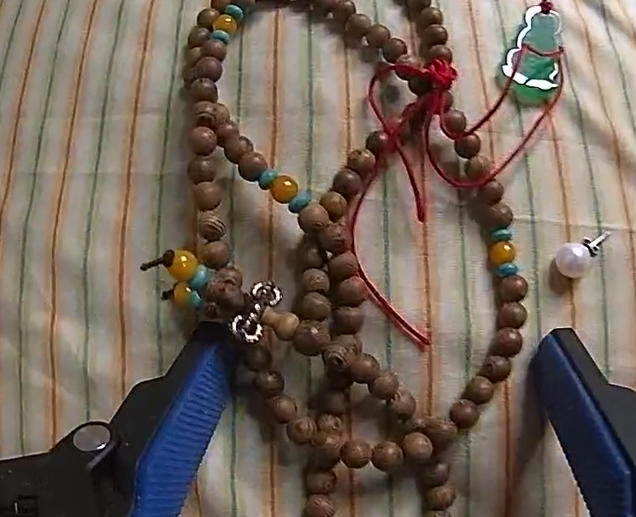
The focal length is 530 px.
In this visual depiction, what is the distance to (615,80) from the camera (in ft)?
0.42

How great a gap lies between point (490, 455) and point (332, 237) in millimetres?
63

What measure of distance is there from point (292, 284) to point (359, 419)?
0.03m

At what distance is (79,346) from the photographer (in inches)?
4.67

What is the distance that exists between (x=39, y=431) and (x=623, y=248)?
0.16 m

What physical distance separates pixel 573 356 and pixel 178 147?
0.342ft

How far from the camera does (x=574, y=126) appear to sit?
0.415 ft

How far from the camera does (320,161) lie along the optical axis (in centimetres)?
12.6

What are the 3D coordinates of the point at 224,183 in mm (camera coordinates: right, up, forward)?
(-22, 18, 124)

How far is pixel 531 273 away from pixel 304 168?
0.06 meters

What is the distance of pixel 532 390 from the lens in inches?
4.52

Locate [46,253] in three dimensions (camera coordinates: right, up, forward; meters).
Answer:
(-0.069, 0.000, 0.122)

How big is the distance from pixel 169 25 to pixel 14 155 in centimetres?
5.7

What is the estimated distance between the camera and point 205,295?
10.3 cm

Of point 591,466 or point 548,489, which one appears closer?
point 591,466

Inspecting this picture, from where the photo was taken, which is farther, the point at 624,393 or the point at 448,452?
the point at 448,452

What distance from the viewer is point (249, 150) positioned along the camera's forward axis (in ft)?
0.38

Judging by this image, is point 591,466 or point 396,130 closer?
point 591,466

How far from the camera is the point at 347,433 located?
0.11m

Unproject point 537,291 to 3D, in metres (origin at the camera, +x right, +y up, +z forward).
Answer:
(0.052, -0.009, 0.119)

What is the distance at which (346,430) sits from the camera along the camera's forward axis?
11.3cm
